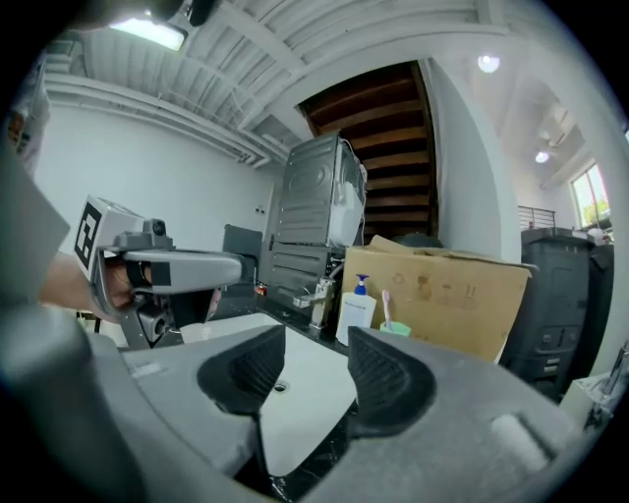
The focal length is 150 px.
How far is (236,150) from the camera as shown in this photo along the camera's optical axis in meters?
1.957

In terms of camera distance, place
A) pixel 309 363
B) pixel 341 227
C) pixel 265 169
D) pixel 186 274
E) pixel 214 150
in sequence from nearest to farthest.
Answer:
pixel 186 274, pixel 309 363, pixel 341 227, pixel 214 150, pixel 265 169

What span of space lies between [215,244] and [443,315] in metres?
2.437

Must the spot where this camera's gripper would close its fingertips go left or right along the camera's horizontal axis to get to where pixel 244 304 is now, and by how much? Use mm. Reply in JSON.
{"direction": "left", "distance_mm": 300}

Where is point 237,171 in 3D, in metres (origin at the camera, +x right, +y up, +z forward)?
(-1.301, 1.319, 2.123)

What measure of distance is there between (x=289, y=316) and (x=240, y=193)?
237.3 cm

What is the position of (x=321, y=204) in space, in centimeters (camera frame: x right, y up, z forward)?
(3.8, 28.7, 89.8)

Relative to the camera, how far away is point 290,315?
0.532 metres

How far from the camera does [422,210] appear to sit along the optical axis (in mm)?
1882

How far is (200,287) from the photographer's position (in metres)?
0.097

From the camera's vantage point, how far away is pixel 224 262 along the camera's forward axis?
0.108 metres

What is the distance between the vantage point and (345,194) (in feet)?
3.151

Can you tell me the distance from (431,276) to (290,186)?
3.521ft

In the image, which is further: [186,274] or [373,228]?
[373,228]

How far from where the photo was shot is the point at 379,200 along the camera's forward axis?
2048 millimetres

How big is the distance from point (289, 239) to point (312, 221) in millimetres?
216

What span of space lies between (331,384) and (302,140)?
2.506 m

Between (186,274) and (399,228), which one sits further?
(399,228)

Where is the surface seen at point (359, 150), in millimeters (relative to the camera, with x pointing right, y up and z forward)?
(528, 1219, 1568)

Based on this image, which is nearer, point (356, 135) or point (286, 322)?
point (286, 322)

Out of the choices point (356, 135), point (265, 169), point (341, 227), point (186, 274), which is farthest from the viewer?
point (265, 169)

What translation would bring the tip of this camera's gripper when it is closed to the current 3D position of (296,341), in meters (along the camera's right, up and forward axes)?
(-0.051, -0.219, 0.296)

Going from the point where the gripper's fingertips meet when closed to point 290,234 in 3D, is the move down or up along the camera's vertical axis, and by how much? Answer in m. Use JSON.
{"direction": "up", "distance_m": 0.169}

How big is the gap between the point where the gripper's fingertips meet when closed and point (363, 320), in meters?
0.302

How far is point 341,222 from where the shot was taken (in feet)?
2.839

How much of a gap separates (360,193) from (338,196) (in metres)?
0.346

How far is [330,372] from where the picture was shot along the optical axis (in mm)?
285
